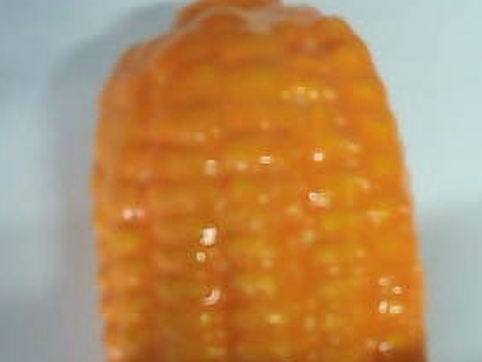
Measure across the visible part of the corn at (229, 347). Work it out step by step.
Real size ≈ 4.3 cm
Opposite edges: (109, 358), (423, 332)
Size in pixels = √((423 - 109)² + (358 - 332)²) = 315 px
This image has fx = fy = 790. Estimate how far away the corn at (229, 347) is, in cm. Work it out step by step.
Distance from the camera = focal length · real size / size in pixels = 790 · 4.3 / 315 = 10.8 cm
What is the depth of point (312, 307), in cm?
10.1
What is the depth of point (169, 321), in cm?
10.2
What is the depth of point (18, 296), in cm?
15.1
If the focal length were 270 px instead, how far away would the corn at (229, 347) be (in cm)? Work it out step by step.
Distance from the camera = focal length · real size / size in pixels = 270 · 4.3 / 315 = 3.7 cm
